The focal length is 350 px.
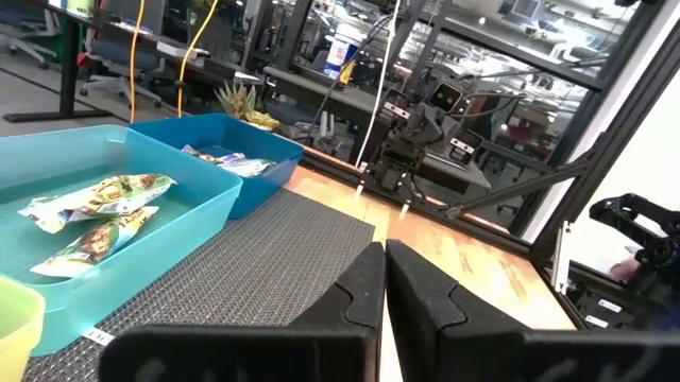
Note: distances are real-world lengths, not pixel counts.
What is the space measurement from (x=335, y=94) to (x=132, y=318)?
3.001 feet

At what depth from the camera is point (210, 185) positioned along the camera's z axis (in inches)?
16.92

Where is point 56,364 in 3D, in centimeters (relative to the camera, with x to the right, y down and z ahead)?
(-18.6, 11.0, 22.1)

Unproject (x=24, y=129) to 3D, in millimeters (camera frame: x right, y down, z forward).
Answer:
(-2129, -435, 2279)

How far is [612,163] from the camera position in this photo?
2.169ft

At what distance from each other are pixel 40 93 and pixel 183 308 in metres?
3.72

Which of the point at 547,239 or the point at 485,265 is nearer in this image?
the point at 485,265

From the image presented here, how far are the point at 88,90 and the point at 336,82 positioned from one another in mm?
3490

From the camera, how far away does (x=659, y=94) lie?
2.061ft

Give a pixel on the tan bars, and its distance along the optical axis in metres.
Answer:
(91, 212), 0.319 metres

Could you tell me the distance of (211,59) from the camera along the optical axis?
2028 mm

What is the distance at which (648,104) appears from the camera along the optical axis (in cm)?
63.4

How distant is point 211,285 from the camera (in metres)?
0.34

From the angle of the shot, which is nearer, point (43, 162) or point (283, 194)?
point (43, 162)

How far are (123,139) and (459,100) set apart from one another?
500 mm

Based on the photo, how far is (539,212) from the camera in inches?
31.72

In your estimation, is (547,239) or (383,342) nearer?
(383,342)

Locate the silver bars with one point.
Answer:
[226,159]

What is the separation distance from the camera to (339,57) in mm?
1400
